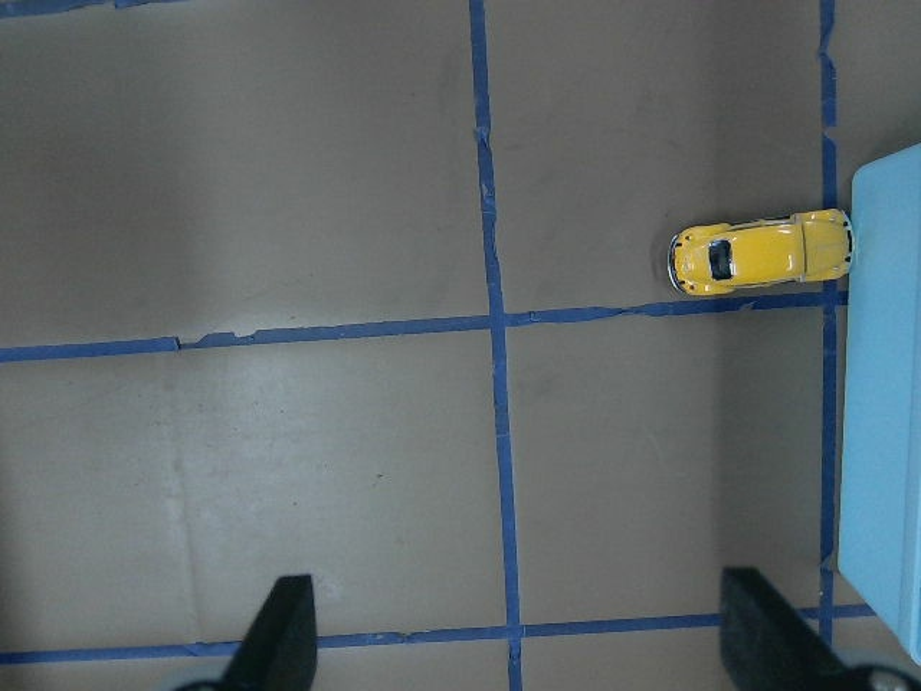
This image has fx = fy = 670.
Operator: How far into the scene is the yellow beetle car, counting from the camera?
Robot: Its depth is about 0.444 meters.
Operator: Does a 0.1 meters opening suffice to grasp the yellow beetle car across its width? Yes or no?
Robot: Yes
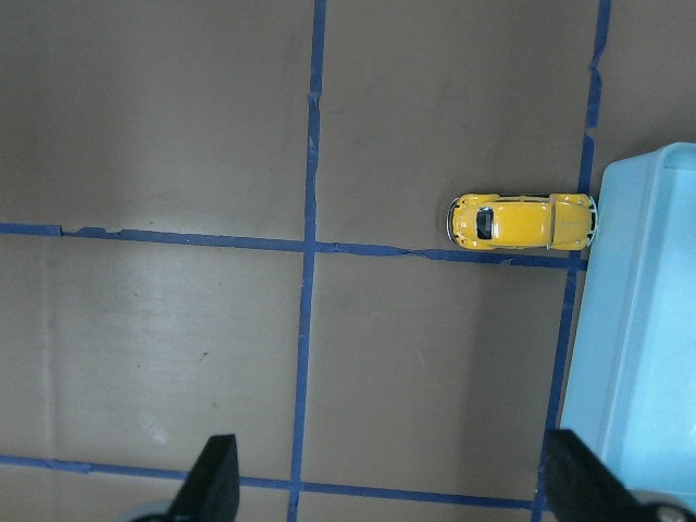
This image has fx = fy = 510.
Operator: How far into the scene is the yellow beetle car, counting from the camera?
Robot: Its depth is about 0.421 meters.
